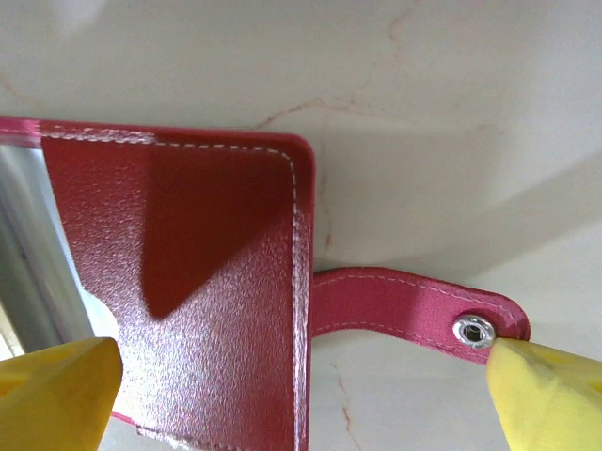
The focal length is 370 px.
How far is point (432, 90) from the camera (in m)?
0.078
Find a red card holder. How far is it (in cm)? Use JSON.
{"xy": [189, 223], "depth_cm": 8.9}
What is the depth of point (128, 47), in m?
0.074
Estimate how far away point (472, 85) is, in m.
0.077
